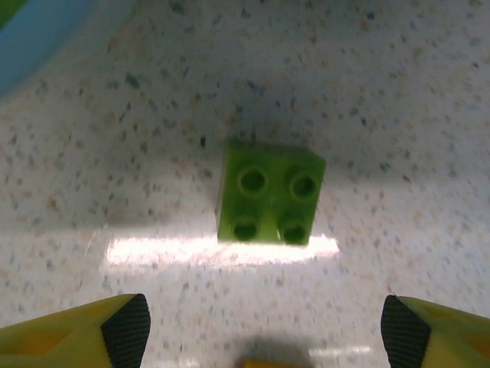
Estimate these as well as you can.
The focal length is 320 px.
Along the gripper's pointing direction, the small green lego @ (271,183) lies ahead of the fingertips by 1 inch.
